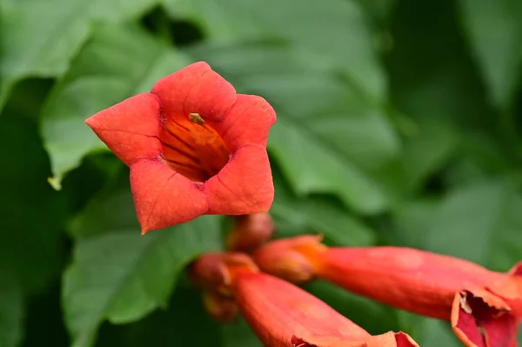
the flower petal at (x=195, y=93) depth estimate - 0.233m
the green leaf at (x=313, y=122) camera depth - 0.309m
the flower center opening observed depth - 0.253m
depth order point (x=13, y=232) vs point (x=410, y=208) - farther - Point (x=410, y=208)
